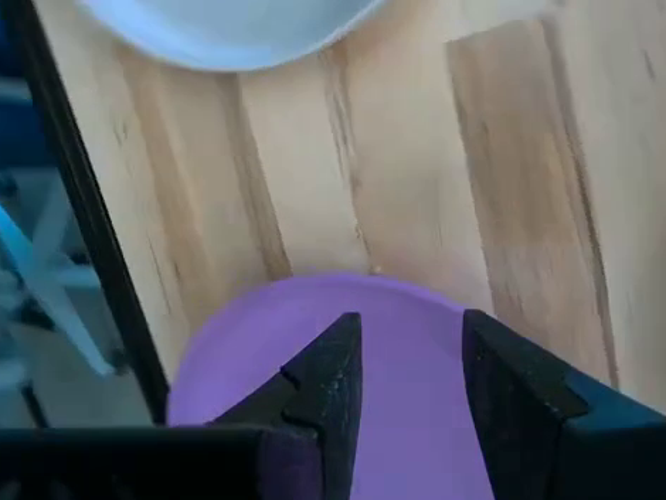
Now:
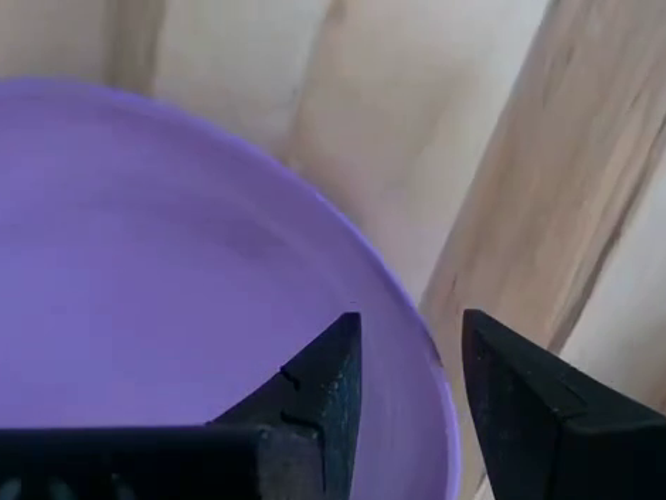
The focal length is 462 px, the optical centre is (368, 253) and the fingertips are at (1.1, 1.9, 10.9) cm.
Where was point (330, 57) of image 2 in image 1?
[366, 203]
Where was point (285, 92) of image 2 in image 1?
[351, 232]
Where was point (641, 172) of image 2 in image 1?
[574, 159]
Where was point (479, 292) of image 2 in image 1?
[528, 295]
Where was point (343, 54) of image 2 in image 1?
[371, 199]
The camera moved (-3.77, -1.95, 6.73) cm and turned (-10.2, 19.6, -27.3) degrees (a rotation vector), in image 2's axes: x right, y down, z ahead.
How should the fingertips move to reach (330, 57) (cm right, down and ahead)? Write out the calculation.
In image 1: (366, 203)
Lens distortion: small
Corrected for the turn = (366, 203) rotated by (10.2, -19.6, 27.3) degrees = (251, 80)
Shift in x = 251 - 330 = -79 px
Pixels from centre = 251 - 368 = -117 px
Depth = (focal length · move right - pixels from centre · move ahead) / shift = (462 · (-3.77) - (-117) · 6.73) / (-79) = (-1741.74 - (-787.41)) / (-79) = -954.33 / (-79) = 12.1 cm
Right of the camera = (x - centre x) · depth / focal length = (330 - 368) · 12.1 / 462 = -1.0 cm
Down from the camera = (y - centre y) · depth / focal length = (57 - 253) · 12.1 / 462 = -5.1 cm
From the fingertips = (right, down, depth) - fingertips = (-1.0, -5.1, 12.1) - (1.1, 1.9, 10.9) = (-2.1, -7.0, 1.2) cm
If I closed now, would that point be between the fingertips? no
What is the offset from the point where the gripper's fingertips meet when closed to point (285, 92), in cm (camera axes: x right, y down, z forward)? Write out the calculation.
In image 1: (351, 232)
Lens distortion: small
Corrected for the turn = (351, 232) rotated by (10.2, -19.6, 27.3) degrees = (221, 100)
Shift in x = 221 - 285 = -64 px
Pixels from centre = 221 - 368 = -147 px
Depth = (focal length · move right - pixels from centre · move ahead) / shift = (462 · (-3.77) - (-147) · 6.73) / (-64) = (-1741.74 - (-989.31)) / (-64) = -752.43 / (-64) = 11.8 cm
Right of the camera = (x - centre x) · depth / focal length = (285 - 368) · 11.8 / 462 = -2.1 cm
Down from the camera = (y - centre y) · depth / focal length = (92 - 253) · 11.8 / 462 = -4.1 cm
From the fingertips = (right, down, depth) - fingertips = (-2.1, -4.1, 11.8) - (1.1, 1.9, 10.9) = (-3.2, -6.0, 0.9) cm
If I closed now, would that point be between the fingertips? no
